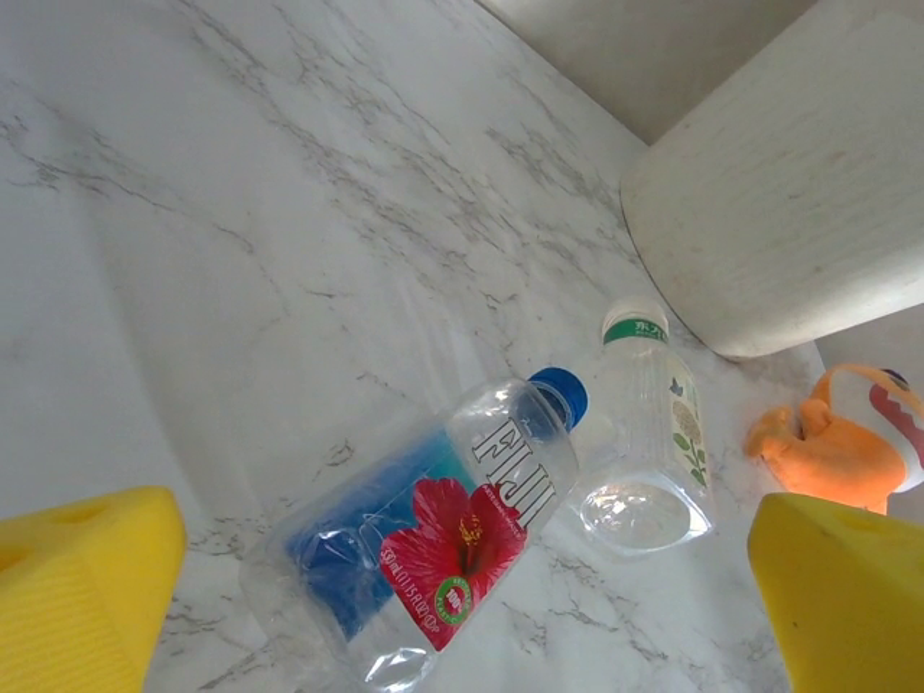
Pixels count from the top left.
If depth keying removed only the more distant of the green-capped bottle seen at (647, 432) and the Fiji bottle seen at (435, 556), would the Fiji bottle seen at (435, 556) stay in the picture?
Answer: yes
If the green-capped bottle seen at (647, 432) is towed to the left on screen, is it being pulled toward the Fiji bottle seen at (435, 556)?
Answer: yes
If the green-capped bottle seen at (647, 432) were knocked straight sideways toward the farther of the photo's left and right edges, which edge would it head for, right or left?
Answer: left
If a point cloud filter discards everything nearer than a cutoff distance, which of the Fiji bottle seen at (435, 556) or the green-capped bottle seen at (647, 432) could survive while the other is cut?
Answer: the green-capped bottle
